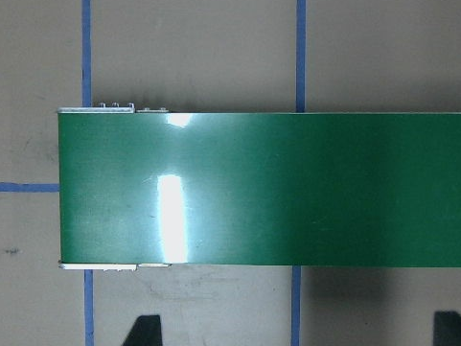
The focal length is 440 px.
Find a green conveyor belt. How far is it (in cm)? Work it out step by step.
Position in the image: (313, 187)
Edge pixels: (310, 265), (311, 113)
Apparent span = √((311 − 310)² + (265 − 113)²) = 152 px
True span ≈ 14.8 cm
Distance = focal length × true span / apparent span = 440 × 14.8 / 152 = 42.8 cm
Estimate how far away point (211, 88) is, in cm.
50.0
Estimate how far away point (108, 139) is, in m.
0.435
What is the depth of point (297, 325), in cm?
51.1
